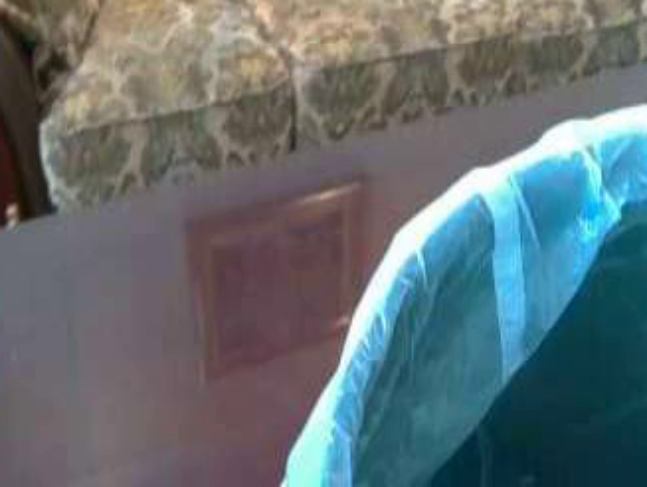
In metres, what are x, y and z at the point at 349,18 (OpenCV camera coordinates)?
(0.049, -0.368, 1.469)

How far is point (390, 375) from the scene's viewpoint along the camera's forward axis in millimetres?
186

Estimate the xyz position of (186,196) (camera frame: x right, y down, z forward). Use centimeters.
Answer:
(-19.7, -4.9, 90.6)

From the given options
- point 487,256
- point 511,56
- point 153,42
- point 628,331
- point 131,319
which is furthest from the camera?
point 511,56

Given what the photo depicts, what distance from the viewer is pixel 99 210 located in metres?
0.874

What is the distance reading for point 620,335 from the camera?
25.7 cm

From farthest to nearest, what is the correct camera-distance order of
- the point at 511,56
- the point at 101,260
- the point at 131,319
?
the point at 511,56 → the point at 101,260 → the point at 131,319

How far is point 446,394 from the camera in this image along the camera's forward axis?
205 millimetres

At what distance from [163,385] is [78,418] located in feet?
0.300

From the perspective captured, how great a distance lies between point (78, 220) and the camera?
0.851 metres

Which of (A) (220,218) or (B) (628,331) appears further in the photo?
(A) (220,218)

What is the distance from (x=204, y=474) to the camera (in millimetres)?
590

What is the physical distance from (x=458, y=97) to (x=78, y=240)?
3.126 ft

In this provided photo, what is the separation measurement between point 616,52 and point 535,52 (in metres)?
0.238

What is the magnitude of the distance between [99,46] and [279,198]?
648mm

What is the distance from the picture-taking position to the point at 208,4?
60.39 inches

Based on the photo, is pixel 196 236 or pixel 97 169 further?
pixel 97 169

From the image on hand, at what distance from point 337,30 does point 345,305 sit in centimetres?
78.3

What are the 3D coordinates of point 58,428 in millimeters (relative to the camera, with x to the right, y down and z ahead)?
(-271, 140, 620)

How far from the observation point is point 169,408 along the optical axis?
64.3cm

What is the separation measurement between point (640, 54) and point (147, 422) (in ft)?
4.890

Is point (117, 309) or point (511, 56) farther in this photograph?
point (511, 56)

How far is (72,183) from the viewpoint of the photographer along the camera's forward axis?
124.2 centimetres
